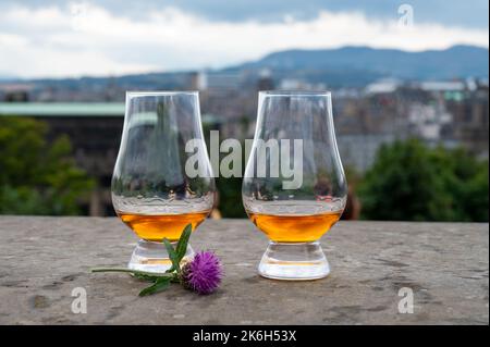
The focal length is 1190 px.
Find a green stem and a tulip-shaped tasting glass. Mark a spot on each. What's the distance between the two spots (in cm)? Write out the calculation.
Green stem: at (132, 272), depth ≈ 73.1 cm
Tulip-shaped tasting glass: at (294, 183), depth ≈ 72.1 cm
Offset across the image ≈ 11.3 cm
Depth offset = 73.1 − 72.1 = 1.0 cm
Total distance = √(offset across the image² + depth offset²) = √(11.3² + 1.0²) = 11.3 cm
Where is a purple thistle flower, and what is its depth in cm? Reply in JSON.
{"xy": [203, 273], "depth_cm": 70.5}
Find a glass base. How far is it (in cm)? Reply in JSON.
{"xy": [294, 261], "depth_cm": 74.2}
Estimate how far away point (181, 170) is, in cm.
74.5
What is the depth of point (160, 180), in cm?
74.2
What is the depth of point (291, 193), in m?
0.720
